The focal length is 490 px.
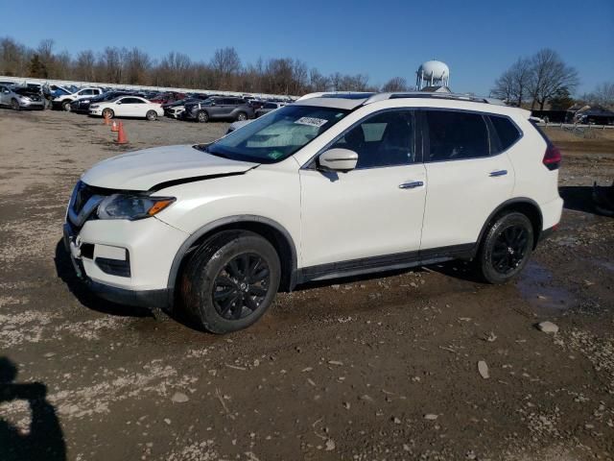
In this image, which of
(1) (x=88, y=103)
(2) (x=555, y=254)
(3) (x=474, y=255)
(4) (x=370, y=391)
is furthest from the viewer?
(1) (x=88, y=103)

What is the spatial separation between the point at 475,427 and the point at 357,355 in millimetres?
968

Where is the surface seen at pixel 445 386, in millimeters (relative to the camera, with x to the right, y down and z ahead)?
(917, 1031, 3219)

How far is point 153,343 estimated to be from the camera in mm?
3535

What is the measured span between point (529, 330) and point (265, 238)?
237 cm

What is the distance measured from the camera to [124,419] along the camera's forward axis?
2727mm

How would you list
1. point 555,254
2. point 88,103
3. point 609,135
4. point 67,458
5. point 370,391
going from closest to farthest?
1. point 67,458
2. point 370,391
3. point 555,254
4. point 88,103
5. point 609,135

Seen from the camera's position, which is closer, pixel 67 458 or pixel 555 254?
pixel 67 458

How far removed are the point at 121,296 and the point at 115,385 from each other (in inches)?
23.2

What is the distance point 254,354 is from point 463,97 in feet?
10.5

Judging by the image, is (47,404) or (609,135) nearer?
(47,404)

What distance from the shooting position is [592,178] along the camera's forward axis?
13.2 meters

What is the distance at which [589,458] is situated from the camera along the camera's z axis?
262cm

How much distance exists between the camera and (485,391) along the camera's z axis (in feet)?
10.4

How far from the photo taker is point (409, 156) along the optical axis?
4246 mm

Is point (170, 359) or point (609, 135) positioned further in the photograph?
point (609, 135)

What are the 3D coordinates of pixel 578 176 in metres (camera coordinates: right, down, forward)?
(7.50, -1.49, 13.41)

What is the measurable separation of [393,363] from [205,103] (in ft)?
105

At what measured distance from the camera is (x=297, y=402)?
2957mm

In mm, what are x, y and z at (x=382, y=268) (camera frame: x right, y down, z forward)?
(658, 331, 4254)

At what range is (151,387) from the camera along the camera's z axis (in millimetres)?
3029

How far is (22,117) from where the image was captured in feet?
88.4

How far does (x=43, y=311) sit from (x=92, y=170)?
1202 millimetres
